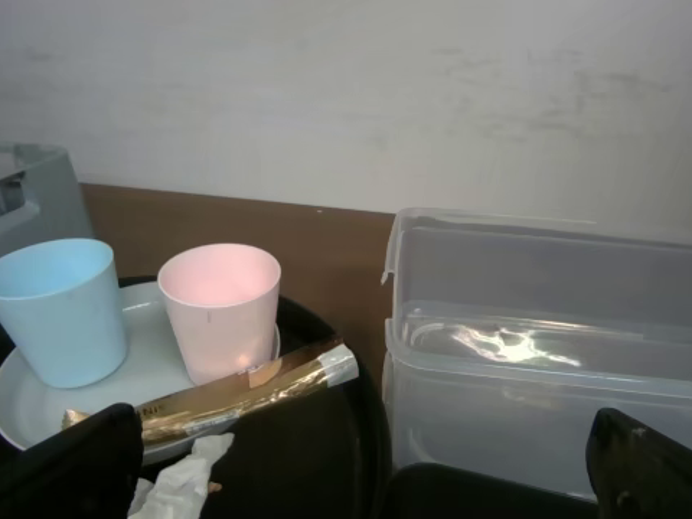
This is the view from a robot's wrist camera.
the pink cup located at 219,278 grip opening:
6.8 cm.
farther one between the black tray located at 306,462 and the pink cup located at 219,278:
The pink cup.
